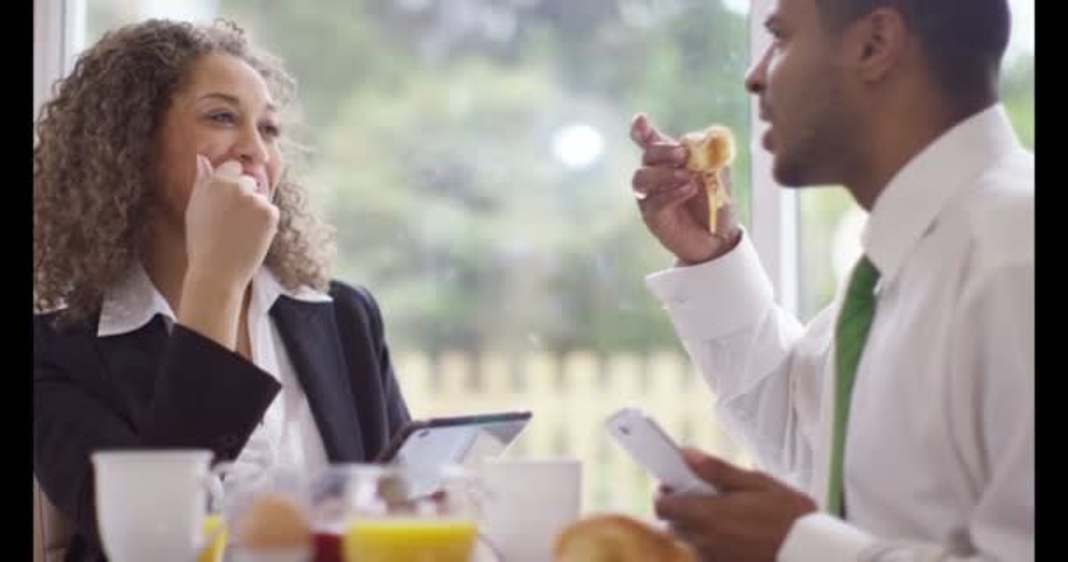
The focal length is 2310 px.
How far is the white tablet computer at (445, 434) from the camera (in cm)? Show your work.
Endpoints: (377, 462), (532, 414)
True size ≈ 14.1 cm
Size in the image = sqrt((532 - 377)^2 + (462 - 414)^2) = 162 px
Distance = focal length * true size / size in the image = 2310 * 14.1 / 162 = 201.1 cm
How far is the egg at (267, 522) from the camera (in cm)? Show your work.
Endpoints: (233, 532), (311, 532)
True size ≈ 5.3 cm
Size in the image = 311 - 233 = 78 px
Distance = focal length * true size / size in the image = 2310 * 5.3 / 78 = 157.0 cm
